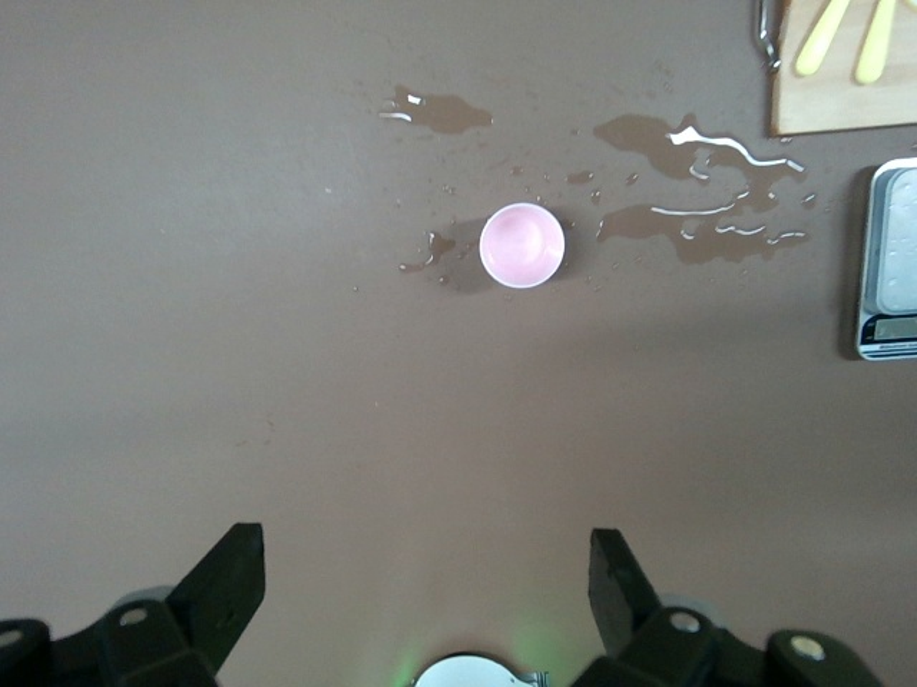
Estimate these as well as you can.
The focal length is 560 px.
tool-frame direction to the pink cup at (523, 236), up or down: up
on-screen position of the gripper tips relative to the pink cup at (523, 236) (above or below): below
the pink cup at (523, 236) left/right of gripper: right
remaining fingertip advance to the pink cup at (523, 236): 41.2 cm
